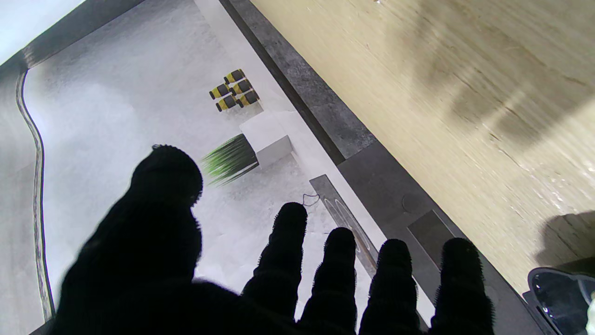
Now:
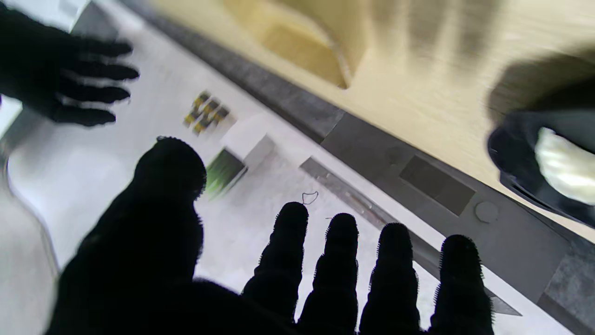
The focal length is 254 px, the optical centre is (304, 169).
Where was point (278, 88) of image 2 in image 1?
[315, 92]
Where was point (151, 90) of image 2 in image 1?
[188, 48]
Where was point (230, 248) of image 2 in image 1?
[215, 239]
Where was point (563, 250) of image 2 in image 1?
out of view
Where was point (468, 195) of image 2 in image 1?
hidden
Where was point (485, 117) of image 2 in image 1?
[536, 231]
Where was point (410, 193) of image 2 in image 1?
[413, 248]
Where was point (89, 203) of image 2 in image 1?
[93, 142]
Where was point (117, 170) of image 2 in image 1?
[131, 119]
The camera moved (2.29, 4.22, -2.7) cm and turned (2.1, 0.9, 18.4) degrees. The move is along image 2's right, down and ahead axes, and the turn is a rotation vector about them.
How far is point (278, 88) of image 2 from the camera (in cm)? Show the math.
Same point in image 1: (315, 92)
Lens distortion: small
Corrected for the turn = (315, 92) rotated by (-2.1, -0.9, -18.4) degrees = (288, 103)
Disparity in y = 103 − 88 = 15 px
Pixels from centre = 103 − 169 = -66 px
Depth = (focal length × move down − pixels from centre × move ahead) / disparity = (254 × 4.22 − (-66) × (-2.7)) / 15 = (1071.88 − 178.2) / 15 = 893.68 / 15 = 59.6 cm
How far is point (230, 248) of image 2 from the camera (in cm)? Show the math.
Same point in image 1: (215, 239)
Lens distortion: small
Corrected for the turn = (215, 239) rotated by (-2.1, -0.9, -18.4) degrees = (238, 275)
Disparity in y = 275 − 248 = 27 px
Pixels from centre = 275 − 169 = 106 px
Depth = (focal length × move down − pixels from centre × move ahead) / disparity = (254 × 4.22 − 106 × (-2.7)) / 27 = (1071.88 − (-286.2)) / 27 = 1358.08 / 27 = 50.3 cm
